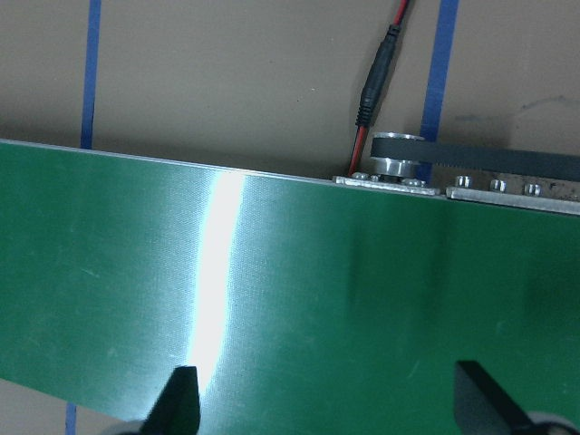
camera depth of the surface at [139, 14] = 11.5 inches
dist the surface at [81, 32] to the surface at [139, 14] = 2.0 inches
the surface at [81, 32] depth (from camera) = 12.0 inches
